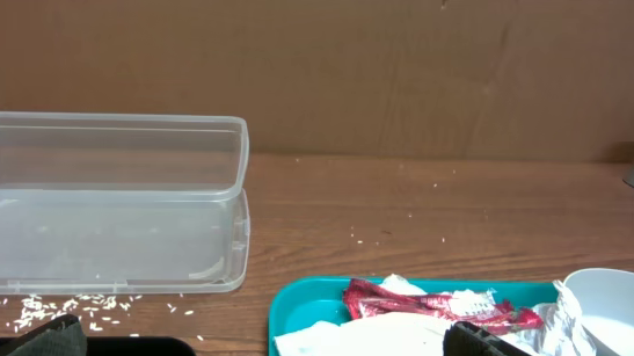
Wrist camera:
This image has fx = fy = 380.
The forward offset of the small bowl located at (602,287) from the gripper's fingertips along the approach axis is 18 cm.
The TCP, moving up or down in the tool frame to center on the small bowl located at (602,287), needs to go 13 cm down.
